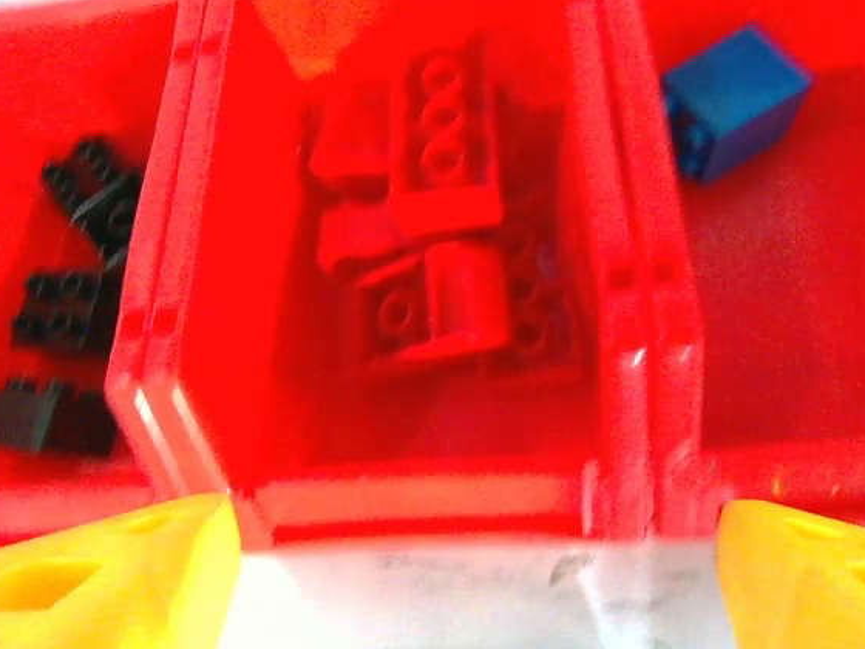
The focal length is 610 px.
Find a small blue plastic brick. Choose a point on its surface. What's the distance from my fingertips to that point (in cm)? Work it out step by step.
Where the fingertips would meet: at (477, 530), depth ≈ 9.3 cm
Small blue plastic brick: at (732, 98), depth ≈ 20.0 cm
Forward = object depth - fingertip depth = 20.0 - 9.3 = 10.7 cm
Right of the fingertips ≈ 8.5 cm
Down from the fingertips ≈ -10.1 cm
Distance = sqrt(forward^2 + right^2 + down^2) = sqrt(10.7^2 + 8.5^2 + (-10.1)^2) = 17.0 cm
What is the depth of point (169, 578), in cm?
7.5
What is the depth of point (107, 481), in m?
0.178
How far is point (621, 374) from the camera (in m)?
0.134
